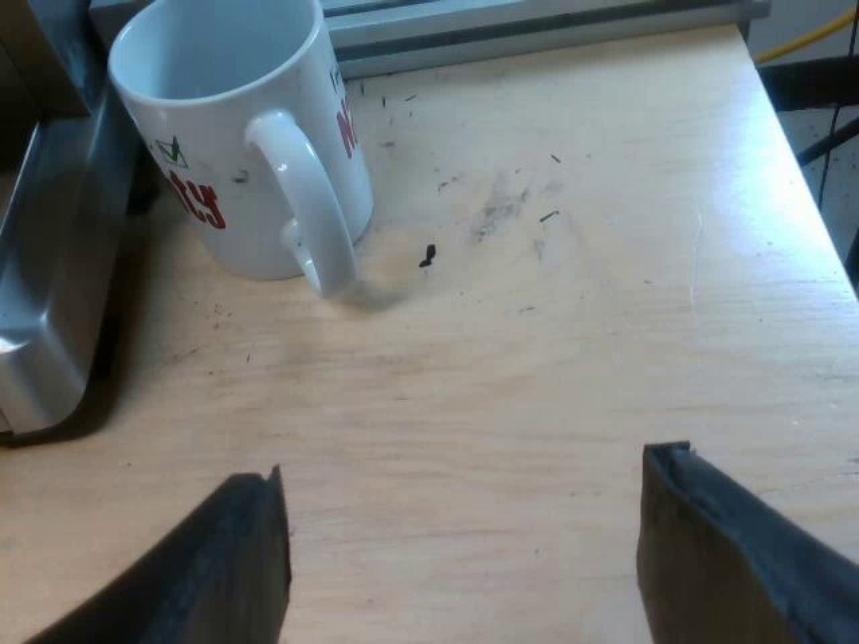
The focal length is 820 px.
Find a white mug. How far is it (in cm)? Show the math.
Location: (228, 133)
Edge pixels: (162, 172), (351, 116)
Size in the image = sqrt((351 - 162)**2 + (172 - 116)**2) = 197 px
True size ~ 7.7 cm
Distance from the camera = focal length * true size / size in the image = 820 * 7.7 / 197 = 32.1 cm
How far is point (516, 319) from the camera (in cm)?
33.0
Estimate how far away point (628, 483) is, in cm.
28.1
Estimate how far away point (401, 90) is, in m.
0.429
